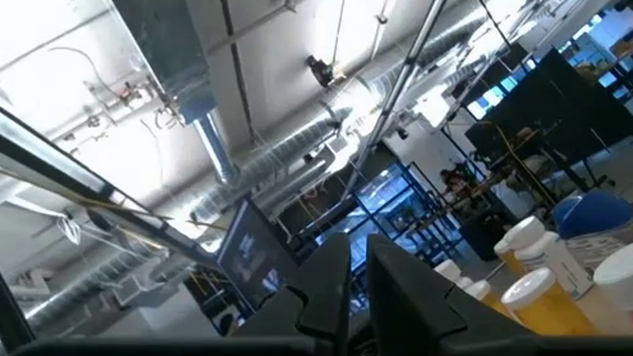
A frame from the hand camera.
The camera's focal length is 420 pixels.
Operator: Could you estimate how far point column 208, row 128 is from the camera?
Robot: 324.4cm
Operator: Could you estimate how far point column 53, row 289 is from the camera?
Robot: 383.5cm
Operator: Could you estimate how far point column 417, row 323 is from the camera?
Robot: 6.9cm
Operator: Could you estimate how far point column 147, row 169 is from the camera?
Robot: 354.3cm
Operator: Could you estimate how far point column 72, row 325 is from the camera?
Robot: 413.6cm
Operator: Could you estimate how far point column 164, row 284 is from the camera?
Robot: 442.6cm
